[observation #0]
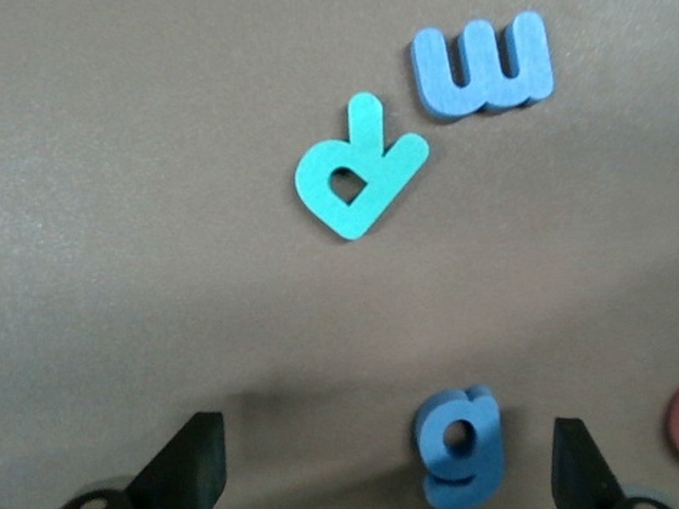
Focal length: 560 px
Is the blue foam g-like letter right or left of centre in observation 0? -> right
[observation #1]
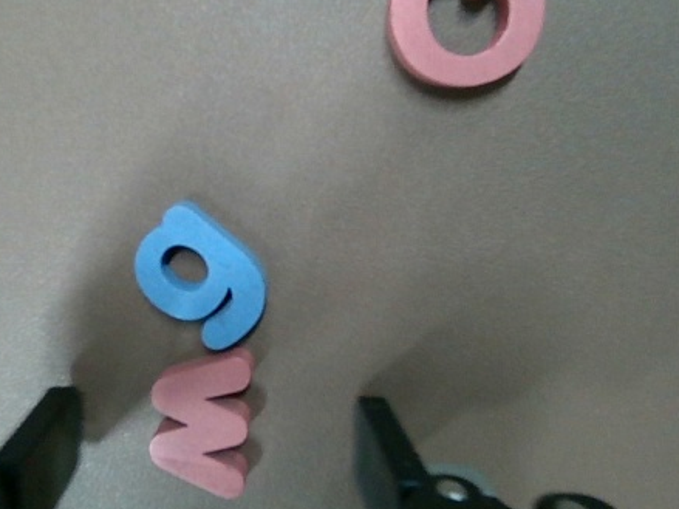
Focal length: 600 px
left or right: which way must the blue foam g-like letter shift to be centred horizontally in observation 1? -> right
